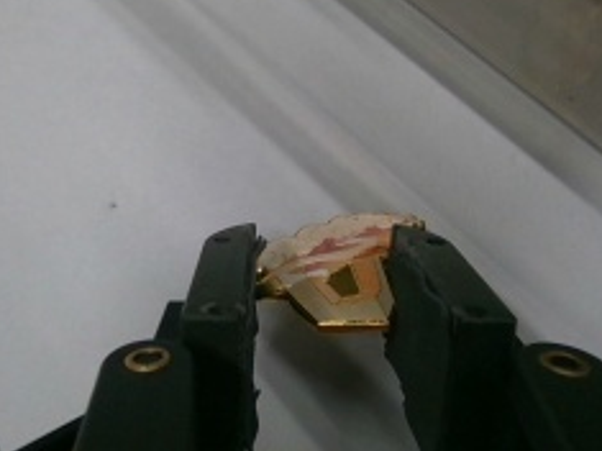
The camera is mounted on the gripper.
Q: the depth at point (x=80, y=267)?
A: 0.12 m.
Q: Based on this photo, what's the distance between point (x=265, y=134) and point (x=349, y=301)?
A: 0.06 m.
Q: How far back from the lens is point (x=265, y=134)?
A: 0.13 m.
